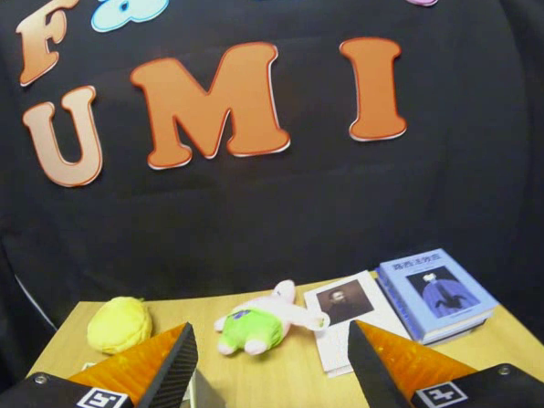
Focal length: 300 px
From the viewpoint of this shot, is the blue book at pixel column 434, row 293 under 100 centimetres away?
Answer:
yes
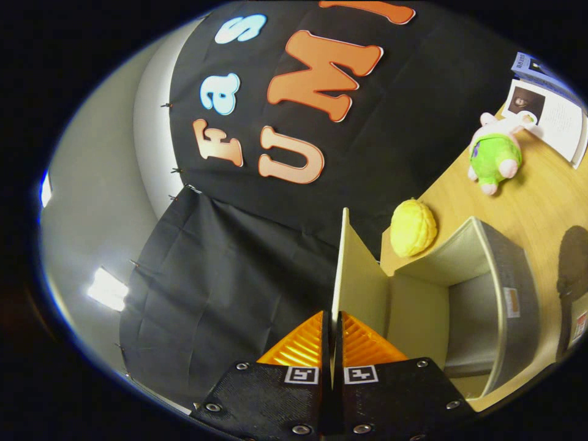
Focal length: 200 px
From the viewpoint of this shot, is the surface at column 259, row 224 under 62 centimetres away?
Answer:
no
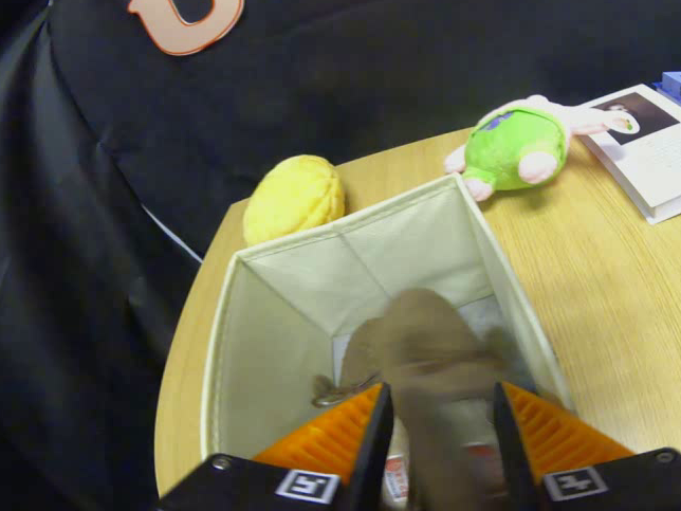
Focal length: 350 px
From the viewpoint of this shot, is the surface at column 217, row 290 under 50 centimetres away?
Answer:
no
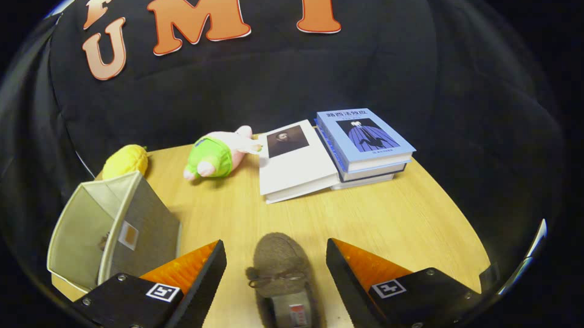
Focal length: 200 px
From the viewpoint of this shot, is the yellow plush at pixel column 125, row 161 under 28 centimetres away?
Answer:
no
